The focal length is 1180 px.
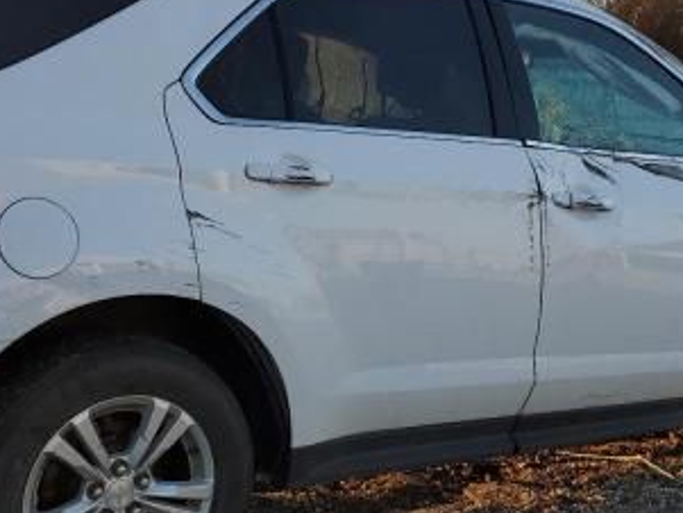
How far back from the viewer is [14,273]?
2766 mm

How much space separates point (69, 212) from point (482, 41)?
157 cm

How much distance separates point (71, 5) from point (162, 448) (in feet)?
3.84

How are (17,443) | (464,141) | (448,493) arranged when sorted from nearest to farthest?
(17,443) → (464,141) → (448,493)

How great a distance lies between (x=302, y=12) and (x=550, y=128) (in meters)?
0.94

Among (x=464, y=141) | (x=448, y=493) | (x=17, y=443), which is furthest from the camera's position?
(x=448, y=493)

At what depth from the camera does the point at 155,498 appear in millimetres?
3103

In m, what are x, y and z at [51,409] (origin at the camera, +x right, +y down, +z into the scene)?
(-0.72, 0.38, 2.87)

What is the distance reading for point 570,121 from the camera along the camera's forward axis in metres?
3.95

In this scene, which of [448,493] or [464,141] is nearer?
[464,141]

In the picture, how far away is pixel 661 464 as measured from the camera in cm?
486

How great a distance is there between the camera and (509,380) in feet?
12.3

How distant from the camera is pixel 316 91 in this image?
3378 millimetres

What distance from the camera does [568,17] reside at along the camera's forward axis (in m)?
4.09

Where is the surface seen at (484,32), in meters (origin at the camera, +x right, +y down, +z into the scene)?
(0.45, -0.70, 3.82)

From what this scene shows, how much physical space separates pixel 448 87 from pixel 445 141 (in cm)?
21

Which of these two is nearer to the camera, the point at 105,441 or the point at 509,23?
the point at 105,441

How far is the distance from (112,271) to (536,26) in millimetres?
1798

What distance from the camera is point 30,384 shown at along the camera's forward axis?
2.85 m

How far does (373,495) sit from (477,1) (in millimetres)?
1767

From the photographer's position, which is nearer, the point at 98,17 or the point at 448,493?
the point at 98,17

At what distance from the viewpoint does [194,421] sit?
3112mm

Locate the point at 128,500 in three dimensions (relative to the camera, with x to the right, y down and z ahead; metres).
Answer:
(-0.56, 0.64, 3.05)
